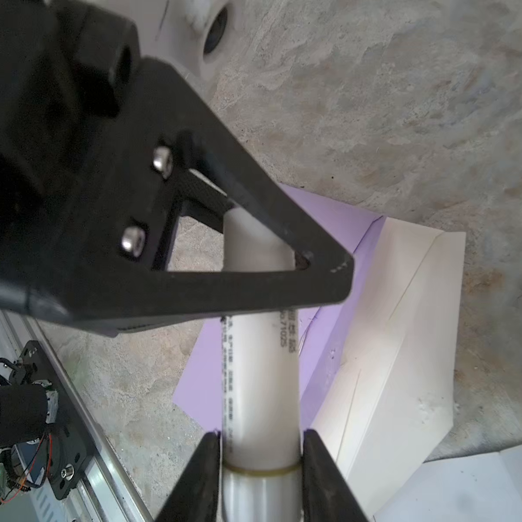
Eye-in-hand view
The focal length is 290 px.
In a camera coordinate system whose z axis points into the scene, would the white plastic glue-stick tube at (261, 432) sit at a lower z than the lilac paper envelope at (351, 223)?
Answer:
Yes.
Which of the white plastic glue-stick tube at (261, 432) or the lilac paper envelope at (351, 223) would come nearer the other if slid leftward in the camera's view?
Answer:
The lilac paper envelope.
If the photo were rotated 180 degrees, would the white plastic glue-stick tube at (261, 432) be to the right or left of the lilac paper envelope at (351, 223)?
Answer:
Right.
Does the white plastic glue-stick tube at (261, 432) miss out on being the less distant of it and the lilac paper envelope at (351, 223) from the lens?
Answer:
No.
